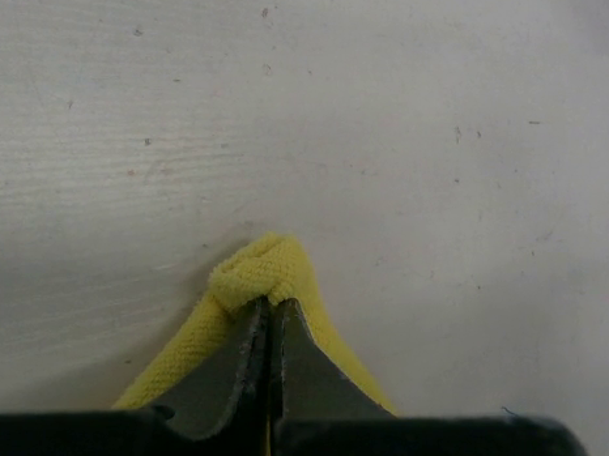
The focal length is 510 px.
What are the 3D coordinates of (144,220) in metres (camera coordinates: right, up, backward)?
(-0.044, 0.002, -0.141)

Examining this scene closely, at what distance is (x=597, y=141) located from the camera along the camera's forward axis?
0.294 m

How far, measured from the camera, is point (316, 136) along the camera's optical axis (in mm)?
176

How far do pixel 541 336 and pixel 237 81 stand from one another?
7.68 inches

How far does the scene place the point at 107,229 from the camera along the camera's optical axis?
135 millimetres

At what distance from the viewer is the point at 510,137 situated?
24.3cm

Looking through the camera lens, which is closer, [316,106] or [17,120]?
[17,120]

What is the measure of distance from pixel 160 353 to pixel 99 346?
1.6cm

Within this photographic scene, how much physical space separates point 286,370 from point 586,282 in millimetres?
245

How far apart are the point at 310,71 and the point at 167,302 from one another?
91mm

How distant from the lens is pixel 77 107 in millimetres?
132

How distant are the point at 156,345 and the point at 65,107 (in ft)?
0.222

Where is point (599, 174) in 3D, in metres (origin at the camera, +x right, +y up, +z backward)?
(0.171, 0.031, -0.293)

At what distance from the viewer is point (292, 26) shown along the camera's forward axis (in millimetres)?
172

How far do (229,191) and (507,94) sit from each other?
0.518 feet

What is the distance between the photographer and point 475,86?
228 mm

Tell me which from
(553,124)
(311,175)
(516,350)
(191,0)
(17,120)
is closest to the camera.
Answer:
(17,120)

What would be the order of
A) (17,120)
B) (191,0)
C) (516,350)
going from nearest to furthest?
(17,120)
(191,0)
(516,350)

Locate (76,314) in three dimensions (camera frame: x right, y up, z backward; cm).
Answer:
(-5.8, -2.2, -13.0)

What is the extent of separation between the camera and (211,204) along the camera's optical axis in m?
0.152

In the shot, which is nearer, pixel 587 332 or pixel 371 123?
pixel 371 123

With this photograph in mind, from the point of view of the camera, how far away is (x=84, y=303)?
131mm

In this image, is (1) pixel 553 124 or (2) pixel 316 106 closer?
(2) pixel 316 106
